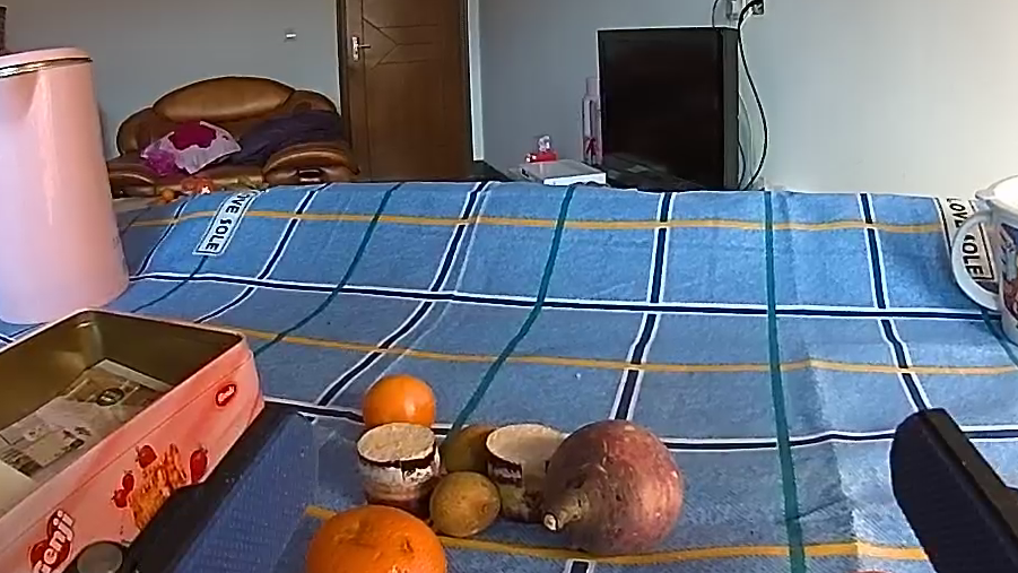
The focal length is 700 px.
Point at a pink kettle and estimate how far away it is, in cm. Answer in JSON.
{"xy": [32, 110], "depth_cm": 39.7}
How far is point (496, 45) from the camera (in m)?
4.177
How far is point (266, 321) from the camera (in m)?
0.445
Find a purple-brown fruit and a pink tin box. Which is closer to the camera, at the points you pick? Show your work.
Purple-brown fruit: at (609, 482), depth ~ 22.2 cm
Pink tin box: at (51, 446), depth ~ 26.3 cm
Comparison: 22.2 < 26.3
Answer: purple-brown fruit
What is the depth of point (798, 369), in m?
0.367
